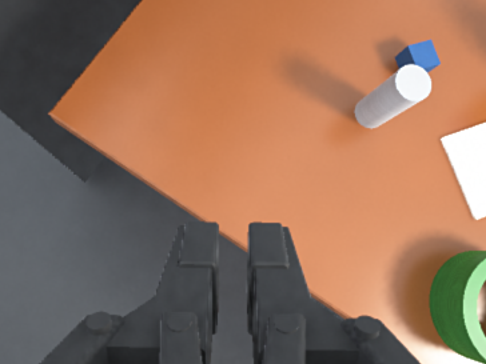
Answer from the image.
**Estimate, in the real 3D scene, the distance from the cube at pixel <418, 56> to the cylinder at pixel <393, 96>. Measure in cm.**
around 9 cm

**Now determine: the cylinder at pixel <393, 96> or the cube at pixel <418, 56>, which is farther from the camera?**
the cube

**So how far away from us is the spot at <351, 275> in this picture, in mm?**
around 405 mm

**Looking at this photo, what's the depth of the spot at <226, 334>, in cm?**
around 118 cm

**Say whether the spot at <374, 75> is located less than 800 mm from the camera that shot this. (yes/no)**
yes

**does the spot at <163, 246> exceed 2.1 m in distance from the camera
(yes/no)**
no

